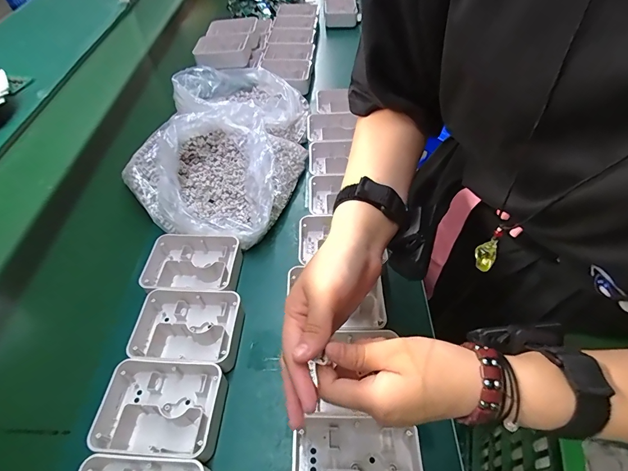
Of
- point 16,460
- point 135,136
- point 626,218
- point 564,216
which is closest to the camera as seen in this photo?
point 626,218

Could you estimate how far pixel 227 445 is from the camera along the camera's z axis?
1.269ft

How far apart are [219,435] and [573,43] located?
1.486ft

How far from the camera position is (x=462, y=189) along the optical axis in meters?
0.403

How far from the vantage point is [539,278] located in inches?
13.92

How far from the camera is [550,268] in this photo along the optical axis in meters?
0.344

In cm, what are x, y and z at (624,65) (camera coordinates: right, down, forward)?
(14.3, -7.8, 17.0)

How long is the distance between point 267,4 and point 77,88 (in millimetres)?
634

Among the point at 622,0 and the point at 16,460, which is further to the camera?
the point at 16,460

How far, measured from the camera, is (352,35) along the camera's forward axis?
1.101 metres

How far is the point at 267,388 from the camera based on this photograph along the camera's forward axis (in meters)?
0.431

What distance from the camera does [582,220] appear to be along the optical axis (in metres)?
0.209

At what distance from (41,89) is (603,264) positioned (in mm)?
1203

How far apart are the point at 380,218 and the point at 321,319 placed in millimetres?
103

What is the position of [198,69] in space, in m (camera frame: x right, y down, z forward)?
(-0.251, -0.356, 0.774)

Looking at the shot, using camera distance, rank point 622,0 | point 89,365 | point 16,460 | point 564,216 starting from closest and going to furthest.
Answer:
1. point 622,0
2. point 564,216
3. point 16,460
4. point 89,365

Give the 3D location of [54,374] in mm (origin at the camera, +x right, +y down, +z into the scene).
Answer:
(-351, 188, 459)

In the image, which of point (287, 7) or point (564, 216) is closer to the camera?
point (564, 216)

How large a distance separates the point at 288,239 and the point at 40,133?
715 mm

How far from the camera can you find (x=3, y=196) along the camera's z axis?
71.9 cm

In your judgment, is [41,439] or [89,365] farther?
[89,365]

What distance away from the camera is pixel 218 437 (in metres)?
0.393

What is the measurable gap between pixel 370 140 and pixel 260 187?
0.250 m
